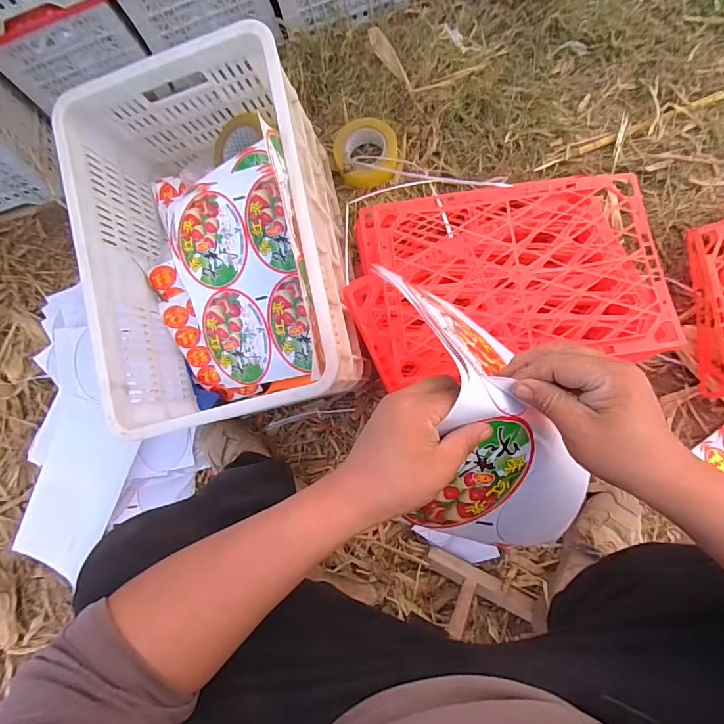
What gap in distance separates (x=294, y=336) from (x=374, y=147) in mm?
438

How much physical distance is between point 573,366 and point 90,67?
1.096 m

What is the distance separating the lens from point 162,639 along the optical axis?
0.285 m

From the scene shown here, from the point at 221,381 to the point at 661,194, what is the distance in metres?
0.836

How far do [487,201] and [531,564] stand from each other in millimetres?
628

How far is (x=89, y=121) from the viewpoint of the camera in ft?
2.235

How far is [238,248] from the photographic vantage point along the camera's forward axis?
708 millimetres

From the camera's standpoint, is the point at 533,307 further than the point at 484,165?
No

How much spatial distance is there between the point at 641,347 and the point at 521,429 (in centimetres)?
36.2

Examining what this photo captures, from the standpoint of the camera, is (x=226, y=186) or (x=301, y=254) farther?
(x=226, y=186)

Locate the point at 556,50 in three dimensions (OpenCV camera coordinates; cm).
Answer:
(36.1, -57.7, 80.0)

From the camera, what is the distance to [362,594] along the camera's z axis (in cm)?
71.2

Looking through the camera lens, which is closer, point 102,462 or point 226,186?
point 226,186

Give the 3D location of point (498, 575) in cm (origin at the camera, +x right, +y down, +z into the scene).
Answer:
(24.5, 38.2, 75.6)

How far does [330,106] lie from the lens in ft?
2.902

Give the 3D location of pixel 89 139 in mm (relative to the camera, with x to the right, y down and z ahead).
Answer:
(-427, -348, 683)

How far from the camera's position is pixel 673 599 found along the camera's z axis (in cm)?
36.5

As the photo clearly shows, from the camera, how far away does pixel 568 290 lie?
2.106 feet

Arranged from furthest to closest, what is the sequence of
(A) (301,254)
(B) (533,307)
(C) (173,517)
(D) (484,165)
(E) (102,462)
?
(E) (102,462)
(D) (484,165)
(B) (533,307)
(A) (301,254)
(C) (173,517)

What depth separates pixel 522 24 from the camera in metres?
0.806

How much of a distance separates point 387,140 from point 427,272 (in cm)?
33.9

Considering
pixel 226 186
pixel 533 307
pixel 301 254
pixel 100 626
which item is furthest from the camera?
pixel 226 186

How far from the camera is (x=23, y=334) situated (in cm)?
93.5
